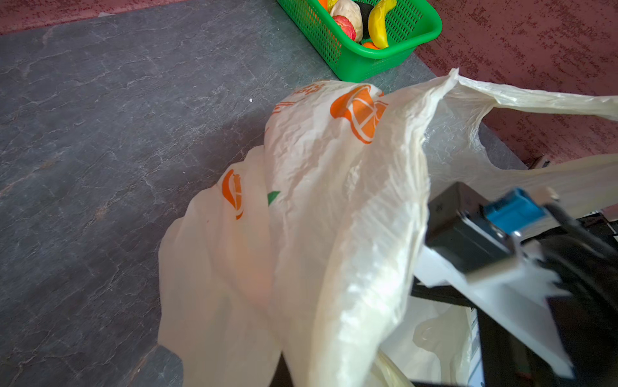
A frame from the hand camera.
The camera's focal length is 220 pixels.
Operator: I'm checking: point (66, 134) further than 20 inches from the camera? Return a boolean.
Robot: false
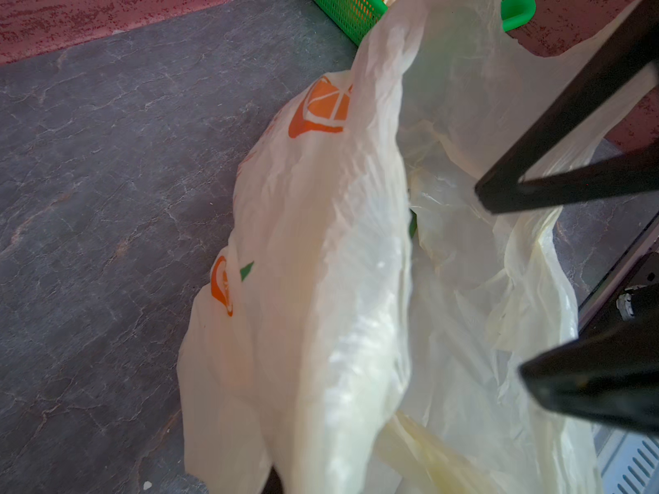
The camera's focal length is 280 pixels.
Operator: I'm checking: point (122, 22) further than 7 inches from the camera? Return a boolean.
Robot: true
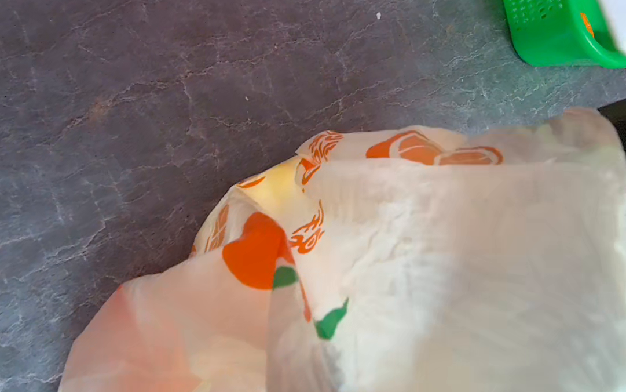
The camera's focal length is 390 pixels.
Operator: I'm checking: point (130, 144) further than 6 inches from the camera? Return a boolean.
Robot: true
